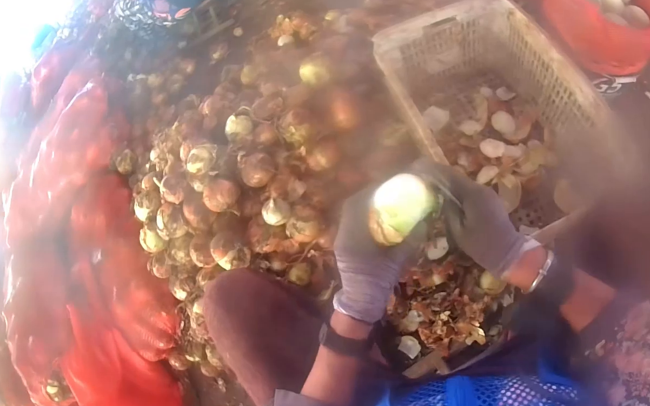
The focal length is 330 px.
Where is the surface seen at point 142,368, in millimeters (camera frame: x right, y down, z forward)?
(-548, 473, 778)

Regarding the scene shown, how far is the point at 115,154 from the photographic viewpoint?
1.066 meters

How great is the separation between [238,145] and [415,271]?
20.04 inches

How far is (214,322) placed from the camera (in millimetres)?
410

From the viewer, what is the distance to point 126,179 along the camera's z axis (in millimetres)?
1055

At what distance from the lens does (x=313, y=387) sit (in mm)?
343

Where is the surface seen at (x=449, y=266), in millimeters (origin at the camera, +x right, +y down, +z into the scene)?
(265, 137, 673)

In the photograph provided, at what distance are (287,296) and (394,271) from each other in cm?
19.9

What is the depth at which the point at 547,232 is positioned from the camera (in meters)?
0.427

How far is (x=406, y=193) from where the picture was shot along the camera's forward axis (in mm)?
328

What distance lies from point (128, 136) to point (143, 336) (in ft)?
2.520

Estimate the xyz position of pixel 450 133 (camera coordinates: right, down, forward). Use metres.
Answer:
(0.304, -0.172, 0.759)

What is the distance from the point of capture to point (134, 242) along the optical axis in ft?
2.837

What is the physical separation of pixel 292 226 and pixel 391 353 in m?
0.367

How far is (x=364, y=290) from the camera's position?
33.0 centimetres

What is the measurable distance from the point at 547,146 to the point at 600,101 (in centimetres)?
22.0

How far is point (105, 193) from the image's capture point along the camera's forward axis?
39.73 inches

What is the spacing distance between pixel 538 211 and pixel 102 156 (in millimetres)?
1450
